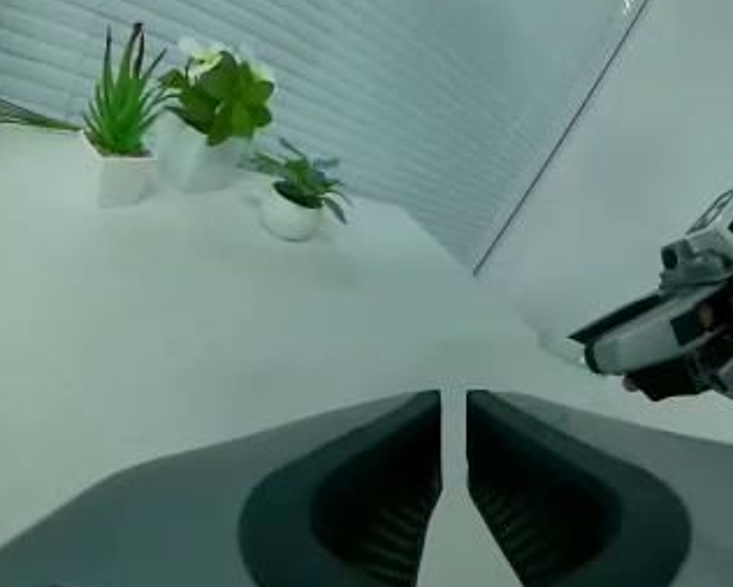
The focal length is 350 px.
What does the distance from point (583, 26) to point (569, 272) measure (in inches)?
24.64

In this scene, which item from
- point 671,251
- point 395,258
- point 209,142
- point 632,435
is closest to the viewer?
point 632,435

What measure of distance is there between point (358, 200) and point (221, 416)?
42.7 centimetres

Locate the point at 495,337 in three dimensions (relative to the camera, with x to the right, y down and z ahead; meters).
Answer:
(0.149, 0.056, 0.399)

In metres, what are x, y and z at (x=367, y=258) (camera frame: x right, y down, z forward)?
(0.001, -0.041, 0.422)

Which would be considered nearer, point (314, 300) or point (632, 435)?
point (632, 435)

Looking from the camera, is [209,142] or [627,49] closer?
[209,142]

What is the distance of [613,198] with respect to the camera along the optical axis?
0.714m

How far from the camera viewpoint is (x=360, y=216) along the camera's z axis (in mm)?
511

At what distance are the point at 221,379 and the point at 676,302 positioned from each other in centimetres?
29.1

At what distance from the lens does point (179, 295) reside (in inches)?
9.79

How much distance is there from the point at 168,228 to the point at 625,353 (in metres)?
0.360

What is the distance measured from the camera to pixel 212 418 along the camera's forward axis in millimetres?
194

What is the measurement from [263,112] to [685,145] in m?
0.920

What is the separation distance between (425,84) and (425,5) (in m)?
0.130

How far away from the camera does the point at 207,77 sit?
0.839ft

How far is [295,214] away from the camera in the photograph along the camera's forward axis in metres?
0.337

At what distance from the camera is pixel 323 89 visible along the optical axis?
0.447 meters

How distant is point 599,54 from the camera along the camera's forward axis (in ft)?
2.078

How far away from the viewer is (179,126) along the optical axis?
29.4 cm

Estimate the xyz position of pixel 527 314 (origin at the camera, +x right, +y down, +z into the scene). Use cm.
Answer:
(43.7, 6.9, 90.3)

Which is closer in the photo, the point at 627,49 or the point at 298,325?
the point at 298,325

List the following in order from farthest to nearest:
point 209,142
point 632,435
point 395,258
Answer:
point 395,258 > point 209,142 > point 632,435
